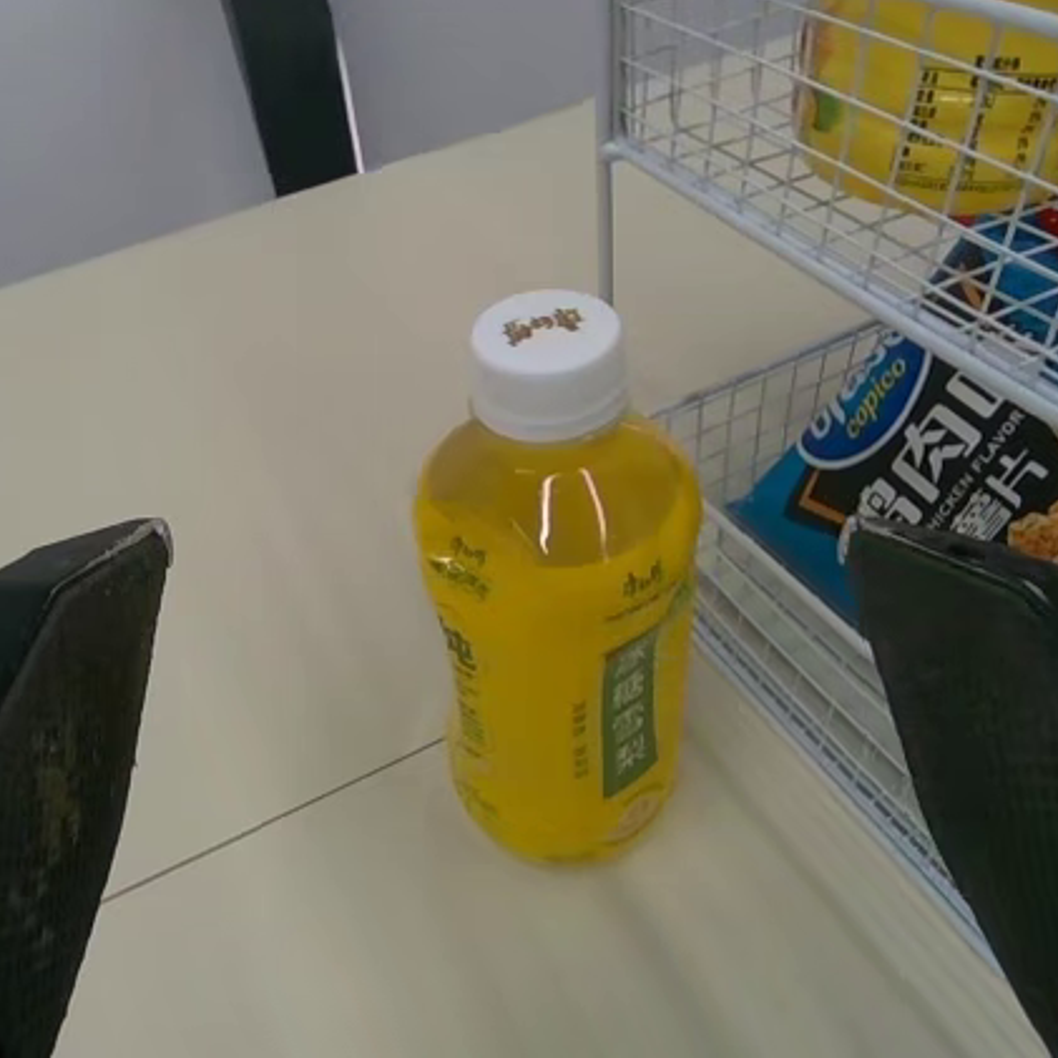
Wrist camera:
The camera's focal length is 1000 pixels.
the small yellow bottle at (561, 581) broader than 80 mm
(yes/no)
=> no
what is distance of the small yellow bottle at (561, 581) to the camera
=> 19.4 cm
